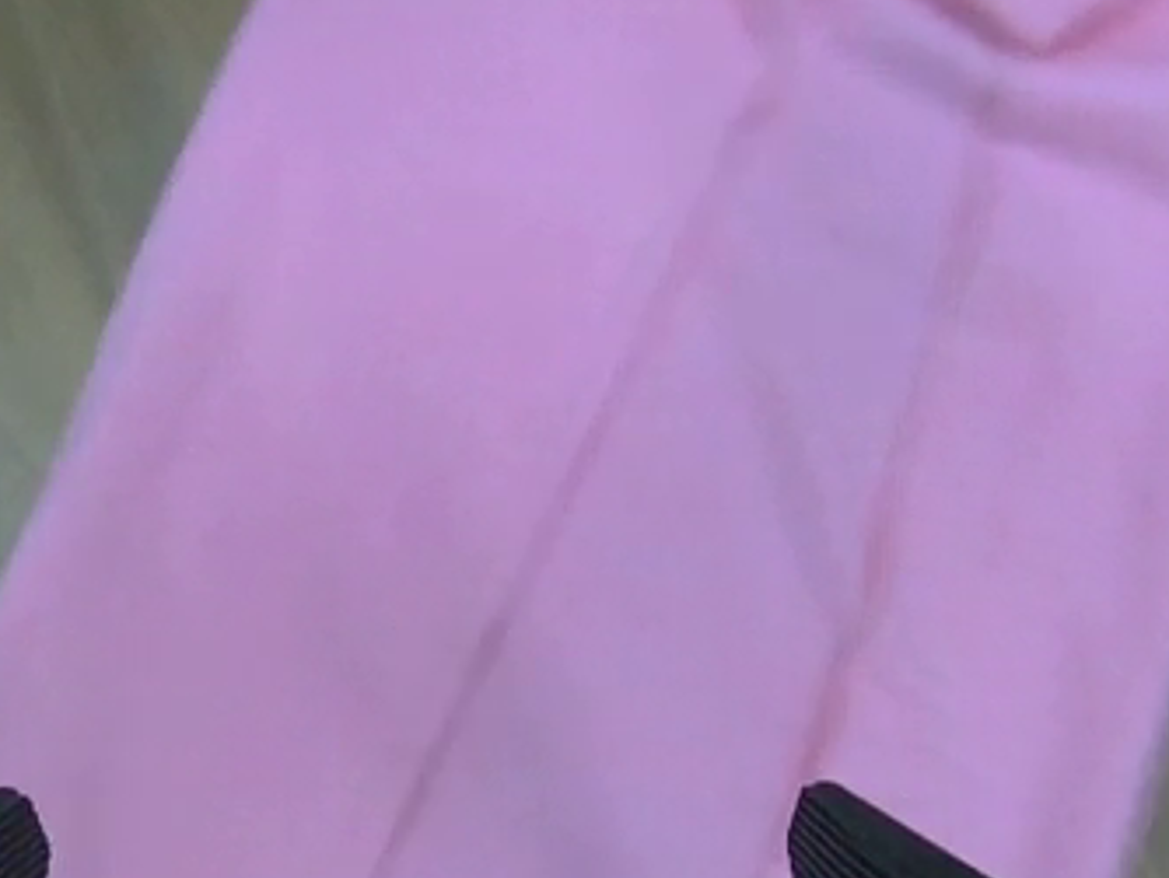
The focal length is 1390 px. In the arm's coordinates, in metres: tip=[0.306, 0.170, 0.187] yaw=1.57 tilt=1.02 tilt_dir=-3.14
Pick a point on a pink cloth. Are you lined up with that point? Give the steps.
Pink cloth: pixel (733, 487)
Spot straight below the gripper: (452, 831)
Error right in the picture ≈ 0.064 m
Error up in the picture ≈ 0.074 m
Picture right, in the arm's axes = (cos(yaw), sin(yaw)) = (cos(1.57), sin(1.57)) = (0.001, 1.000)
Picture up, in the arm's axes = (-sin(yaw), cos(yaw)) = (-1.000, 0.001)
Move = error right * picture right + error up * picture up = 0.064 * (0.001, 1.000) + 0.074 * (-1.000, 0.001) = (-0.074, 0.064) m
Target = tip + move = (0.306, 0.170) + (-0.074, 0.064) = (0.232, 0.234) m
Distance to move = sqrt((-0.074)^2 + 0.064^2) = 0.098 m
Lined up (within 0.02 m)? 0.098 >= 0.02, so no
